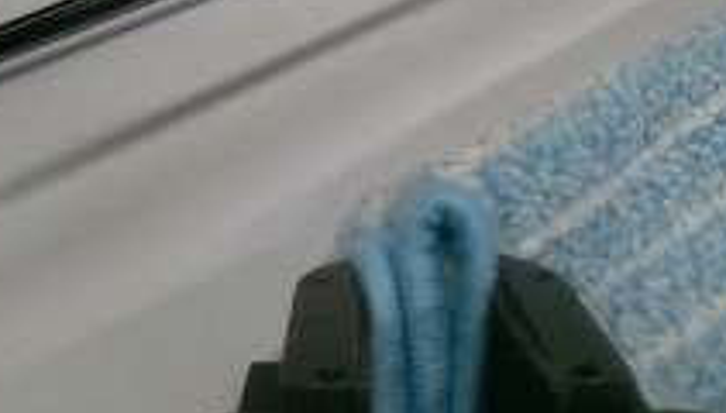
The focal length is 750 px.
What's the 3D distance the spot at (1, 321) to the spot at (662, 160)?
That's roughly 9.9cm.

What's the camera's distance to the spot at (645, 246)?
Depth: 10.4cm.

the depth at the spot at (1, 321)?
Approximately 10.7cm.

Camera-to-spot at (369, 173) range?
Estimated at 13.1cm.

